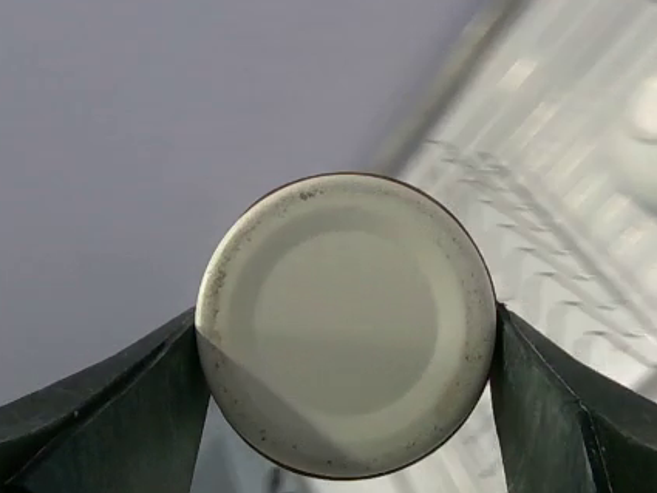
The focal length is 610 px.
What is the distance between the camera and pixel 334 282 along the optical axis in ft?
0.417

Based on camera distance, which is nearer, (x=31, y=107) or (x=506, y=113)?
(x=31, y=107)

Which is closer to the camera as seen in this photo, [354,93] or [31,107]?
[31,107]

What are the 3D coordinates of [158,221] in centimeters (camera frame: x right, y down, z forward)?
(-17.7, -2.6, 64.8)

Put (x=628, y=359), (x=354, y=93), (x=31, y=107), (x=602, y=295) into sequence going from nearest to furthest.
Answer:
(x=628, y=359) < (x=602, y=295) < (x=31, y=107) < (x=354, y=93)

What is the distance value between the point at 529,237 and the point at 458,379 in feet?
1.442

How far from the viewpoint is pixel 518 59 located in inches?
23.86

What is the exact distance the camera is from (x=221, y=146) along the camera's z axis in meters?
0.626

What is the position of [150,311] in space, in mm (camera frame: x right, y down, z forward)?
(-203, 74, 711)

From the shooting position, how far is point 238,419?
128 mm

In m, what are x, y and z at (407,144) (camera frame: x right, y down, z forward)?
(0.092, -0.118, 0.699)

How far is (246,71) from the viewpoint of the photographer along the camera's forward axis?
59.1 cm

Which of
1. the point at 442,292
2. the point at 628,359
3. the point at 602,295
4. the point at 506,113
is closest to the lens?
the point at 442,292

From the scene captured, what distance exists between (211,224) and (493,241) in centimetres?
30.5

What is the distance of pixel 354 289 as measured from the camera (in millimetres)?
127

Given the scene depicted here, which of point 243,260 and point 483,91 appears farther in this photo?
point 483,91

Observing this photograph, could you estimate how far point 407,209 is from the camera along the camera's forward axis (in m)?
0.127

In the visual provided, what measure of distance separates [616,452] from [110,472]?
70mm

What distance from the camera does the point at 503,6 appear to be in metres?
0.643

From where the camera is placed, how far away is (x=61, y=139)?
565mm

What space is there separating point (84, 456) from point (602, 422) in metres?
0.069

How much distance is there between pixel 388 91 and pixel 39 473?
62.6 centimetres

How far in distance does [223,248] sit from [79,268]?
0.567 meters
